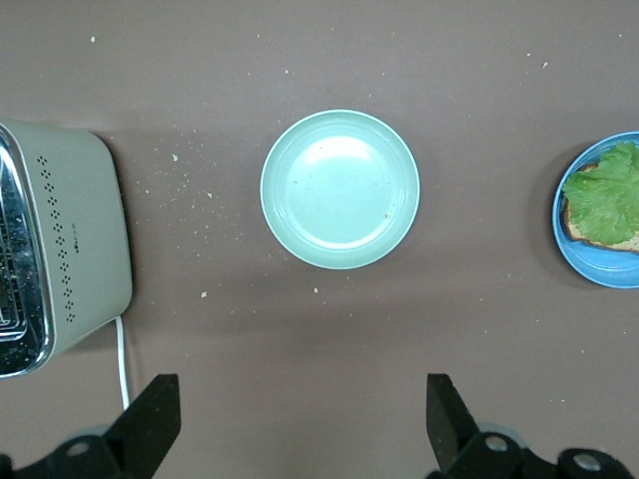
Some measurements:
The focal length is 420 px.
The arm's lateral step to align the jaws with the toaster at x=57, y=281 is 25 cm to the left.
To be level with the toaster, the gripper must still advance 23 cm.
